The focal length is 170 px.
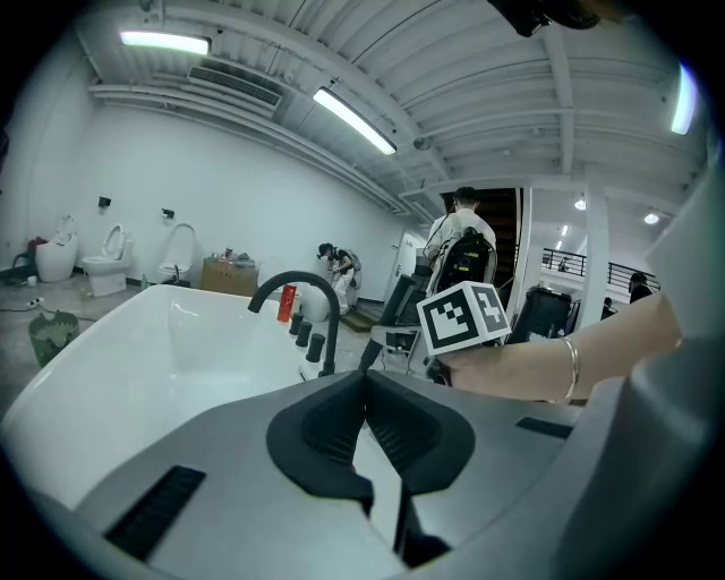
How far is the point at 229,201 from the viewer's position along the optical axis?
258.2cm

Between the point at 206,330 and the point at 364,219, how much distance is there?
442.9 cm

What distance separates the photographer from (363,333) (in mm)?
3506

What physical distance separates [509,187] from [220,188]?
18.154 ft

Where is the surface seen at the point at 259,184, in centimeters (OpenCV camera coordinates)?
(-205.7, -203.9, 285.0)

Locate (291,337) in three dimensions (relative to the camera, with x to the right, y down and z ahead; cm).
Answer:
(-37.6, 27.4, 85.4)

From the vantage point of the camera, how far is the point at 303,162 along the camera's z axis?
3244 mm

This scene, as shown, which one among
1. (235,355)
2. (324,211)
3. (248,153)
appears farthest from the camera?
(324,211)

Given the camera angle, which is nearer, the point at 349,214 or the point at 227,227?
the point at 227,227

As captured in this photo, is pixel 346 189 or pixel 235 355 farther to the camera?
pixel 346 189

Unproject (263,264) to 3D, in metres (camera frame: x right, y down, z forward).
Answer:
(-1.978, -0.419, 3.139)

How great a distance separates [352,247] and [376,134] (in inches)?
110.79

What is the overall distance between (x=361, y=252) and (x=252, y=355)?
13.387 feet

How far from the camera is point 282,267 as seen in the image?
3.530 m

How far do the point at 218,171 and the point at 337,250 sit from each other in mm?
2946

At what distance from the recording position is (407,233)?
19.351 ft

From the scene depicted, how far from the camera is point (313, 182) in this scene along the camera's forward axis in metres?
3.518

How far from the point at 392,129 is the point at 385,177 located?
166.3cm

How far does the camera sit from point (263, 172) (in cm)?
282.1

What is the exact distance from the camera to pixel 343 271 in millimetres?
3917

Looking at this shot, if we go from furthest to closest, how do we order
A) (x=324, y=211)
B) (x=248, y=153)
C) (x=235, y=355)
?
(x=324, y=211), (x=248, y=153), (x=235, y=355)

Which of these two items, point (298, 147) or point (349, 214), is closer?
point (298, 147)

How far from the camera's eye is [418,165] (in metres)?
3.320
